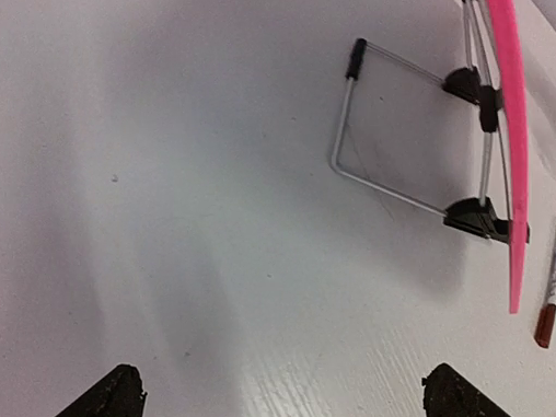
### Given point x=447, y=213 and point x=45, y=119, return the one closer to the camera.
Point x=45, y=119.

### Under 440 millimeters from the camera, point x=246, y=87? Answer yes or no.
Yes.

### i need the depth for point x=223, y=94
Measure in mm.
Around 271 millimeters.

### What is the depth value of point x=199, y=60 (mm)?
Around 277 millimeters.

